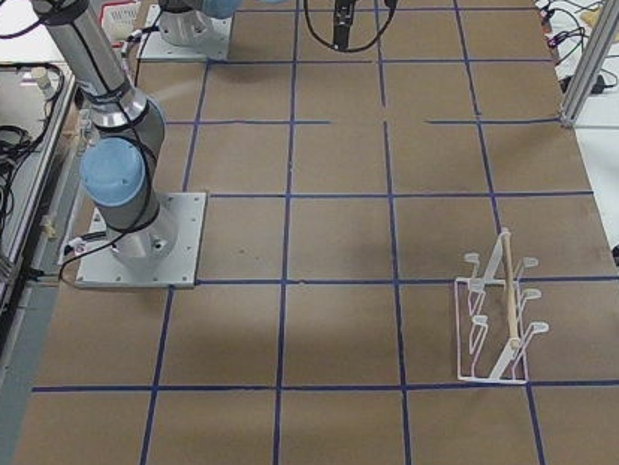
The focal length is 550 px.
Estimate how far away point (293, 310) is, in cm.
114.7
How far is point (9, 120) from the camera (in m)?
2.360
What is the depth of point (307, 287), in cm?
117.3
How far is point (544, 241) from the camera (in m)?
1.224
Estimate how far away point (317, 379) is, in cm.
106.9
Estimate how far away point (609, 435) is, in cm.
100.7
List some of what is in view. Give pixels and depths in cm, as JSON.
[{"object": "white cup rack", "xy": [494, 335], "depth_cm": 110.7}]
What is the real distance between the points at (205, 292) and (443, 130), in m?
0.726
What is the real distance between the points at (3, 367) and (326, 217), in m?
1.419
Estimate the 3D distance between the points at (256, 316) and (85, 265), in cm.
39.2
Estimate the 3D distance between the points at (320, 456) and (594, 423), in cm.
50.9
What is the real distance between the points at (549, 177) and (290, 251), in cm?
64.4
